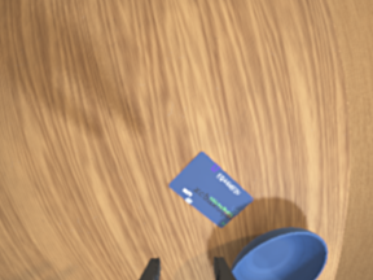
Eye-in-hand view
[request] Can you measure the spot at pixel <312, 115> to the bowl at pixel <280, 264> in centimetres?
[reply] 21.1 centimetres
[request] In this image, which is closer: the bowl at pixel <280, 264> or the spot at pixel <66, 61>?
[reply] the spot at pixel <66, 61>
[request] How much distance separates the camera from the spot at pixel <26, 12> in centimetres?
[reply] 18.8 centimetres
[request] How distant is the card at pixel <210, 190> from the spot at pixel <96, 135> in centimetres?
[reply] 13.7 centimetres
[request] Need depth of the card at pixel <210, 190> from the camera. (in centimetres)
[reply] 23.8 centimetres
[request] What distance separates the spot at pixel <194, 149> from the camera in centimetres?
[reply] 22.8 centimetres
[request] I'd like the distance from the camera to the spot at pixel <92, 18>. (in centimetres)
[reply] 19.6 centimetres
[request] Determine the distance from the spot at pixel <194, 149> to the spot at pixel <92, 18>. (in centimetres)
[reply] 17.9 centimetres
